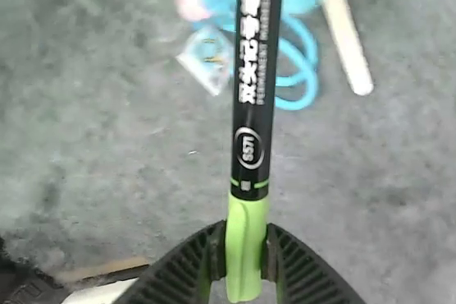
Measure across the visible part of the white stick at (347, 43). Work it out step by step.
Actual span: about 1.3 cm
Edges: (337, 47), (359, 39)
Apparent span = sqrt((359 - 337)^2 + (47 - 39)^2) = 23 px
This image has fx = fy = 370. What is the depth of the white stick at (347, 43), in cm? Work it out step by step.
Distance from the camera = focal length * actual span / apparent span = 370 * 1.3 / 23 = 20.9 cm
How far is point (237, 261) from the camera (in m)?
0.127
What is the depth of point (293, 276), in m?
0.106
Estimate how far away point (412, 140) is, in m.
0.239
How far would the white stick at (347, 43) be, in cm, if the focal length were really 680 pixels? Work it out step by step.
Distance from the camera = focal length * actual span / apparent span = 680 * 1.3 / 23 = 38.4 cm
